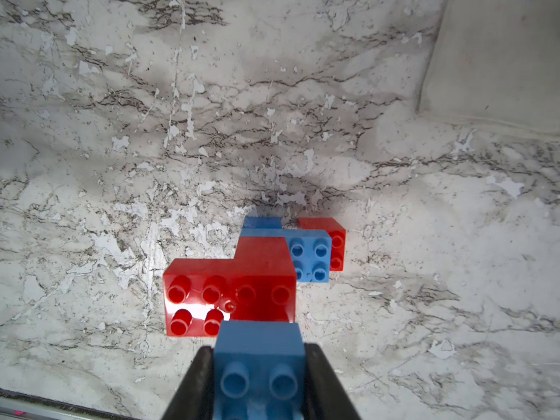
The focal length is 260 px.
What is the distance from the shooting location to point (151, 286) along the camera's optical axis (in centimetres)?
23.7

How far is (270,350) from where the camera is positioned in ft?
0.280

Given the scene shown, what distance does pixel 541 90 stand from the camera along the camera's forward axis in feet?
0.739

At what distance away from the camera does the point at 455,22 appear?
0.697ft

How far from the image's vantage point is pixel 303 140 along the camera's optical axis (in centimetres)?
22.4

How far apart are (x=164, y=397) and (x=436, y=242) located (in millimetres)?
309

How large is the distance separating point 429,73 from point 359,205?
4.28 inches

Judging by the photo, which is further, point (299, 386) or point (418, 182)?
point (418, 182)

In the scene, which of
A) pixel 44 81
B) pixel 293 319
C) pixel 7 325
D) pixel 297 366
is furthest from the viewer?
pixel 7 325

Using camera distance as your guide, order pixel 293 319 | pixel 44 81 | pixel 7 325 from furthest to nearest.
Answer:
pixel 7 325 → pixel 44 81 → pixel 293 319

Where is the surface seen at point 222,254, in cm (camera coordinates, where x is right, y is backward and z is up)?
(-5.5, -23.6, -3.9)

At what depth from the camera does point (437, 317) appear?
0.863ft

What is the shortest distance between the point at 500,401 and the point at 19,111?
528 mm

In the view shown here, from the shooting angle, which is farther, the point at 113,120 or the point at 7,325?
the point at 7,325

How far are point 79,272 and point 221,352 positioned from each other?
23.0 centimetres

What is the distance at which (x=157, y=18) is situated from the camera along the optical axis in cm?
19.8

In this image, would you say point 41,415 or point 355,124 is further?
point 41,415

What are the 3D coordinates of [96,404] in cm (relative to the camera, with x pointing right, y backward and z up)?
(-20.2, -25.6, -19.9)

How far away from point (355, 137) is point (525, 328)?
24.1 centimetres

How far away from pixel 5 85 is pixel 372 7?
0.307 meters

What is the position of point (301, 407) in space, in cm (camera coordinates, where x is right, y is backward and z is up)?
(0.7, -8.5, -6.1)

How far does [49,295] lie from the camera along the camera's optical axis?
0.230m

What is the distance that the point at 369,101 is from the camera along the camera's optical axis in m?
0.222
